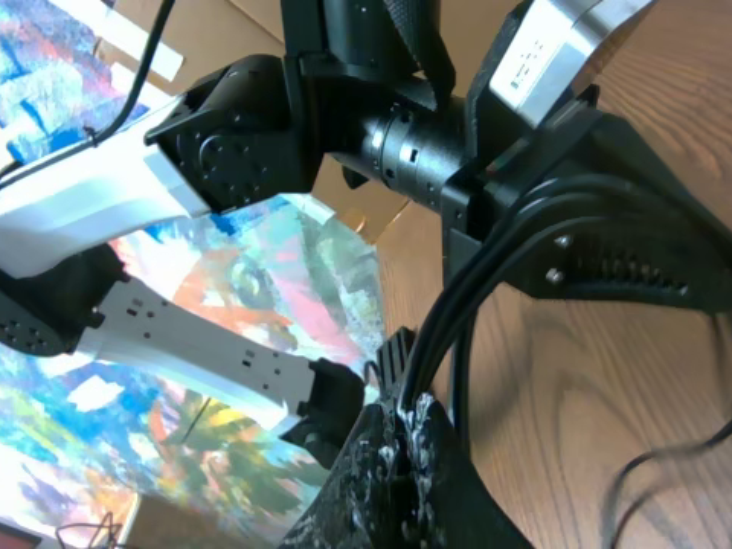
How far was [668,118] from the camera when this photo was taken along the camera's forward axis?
1.668 feet

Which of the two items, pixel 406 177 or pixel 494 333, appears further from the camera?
pixel 494 333

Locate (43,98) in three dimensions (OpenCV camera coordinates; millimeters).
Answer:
(-566, -310, 891)

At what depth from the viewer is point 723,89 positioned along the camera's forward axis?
0.47 meters

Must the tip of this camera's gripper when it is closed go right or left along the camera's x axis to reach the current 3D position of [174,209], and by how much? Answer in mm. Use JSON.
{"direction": "left", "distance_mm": 112}

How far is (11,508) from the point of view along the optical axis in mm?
1513

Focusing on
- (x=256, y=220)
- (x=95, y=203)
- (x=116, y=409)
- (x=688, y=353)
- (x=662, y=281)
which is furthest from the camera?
(x=116, y=409)

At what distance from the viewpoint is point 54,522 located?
1.55 m

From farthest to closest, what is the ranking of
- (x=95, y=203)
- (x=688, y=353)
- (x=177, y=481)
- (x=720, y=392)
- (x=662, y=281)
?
1. (x=177, y=481)
2. (x=688, y=353)
3. (x=720, y=392)
4. (x=95, y=203)
5. (x=662, y=281)

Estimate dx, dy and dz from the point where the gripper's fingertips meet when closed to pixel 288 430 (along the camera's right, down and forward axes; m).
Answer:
(-0.075, 0.111, 0.370)

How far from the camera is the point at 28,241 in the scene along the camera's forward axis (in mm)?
317

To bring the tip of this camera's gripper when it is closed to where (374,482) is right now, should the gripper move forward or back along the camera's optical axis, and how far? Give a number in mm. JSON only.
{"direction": "back", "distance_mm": 30}

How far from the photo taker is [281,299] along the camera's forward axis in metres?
1.14

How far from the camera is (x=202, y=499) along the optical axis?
1.51 meters

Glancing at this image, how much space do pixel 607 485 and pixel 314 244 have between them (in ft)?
2.60

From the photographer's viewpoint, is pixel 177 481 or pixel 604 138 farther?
pixel 177 481

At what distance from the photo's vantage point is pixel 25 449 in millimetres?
1374

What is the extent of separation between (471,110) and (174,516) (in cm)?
171.4

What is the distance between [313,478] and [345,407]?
1.10 meters

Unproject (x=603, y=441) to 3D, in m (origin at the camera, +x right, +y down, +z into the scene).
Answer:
(0.188, 0.132, 0.382)

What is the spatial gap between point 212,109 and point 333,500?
0.22 meters

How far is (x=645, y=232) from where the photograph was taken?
16.9 cm

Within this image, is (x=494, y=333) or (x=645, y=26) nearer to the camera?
(x=494, y=333)

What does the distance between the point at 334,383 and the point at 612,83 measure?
52.2 cm

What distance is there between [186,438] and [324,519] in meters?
1.46

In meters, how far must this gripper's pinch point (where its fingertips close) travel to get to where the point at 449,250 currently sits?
0.12

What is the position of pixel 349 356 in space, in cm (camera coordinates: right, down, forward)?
(-3.7, 20.0, 122.1)
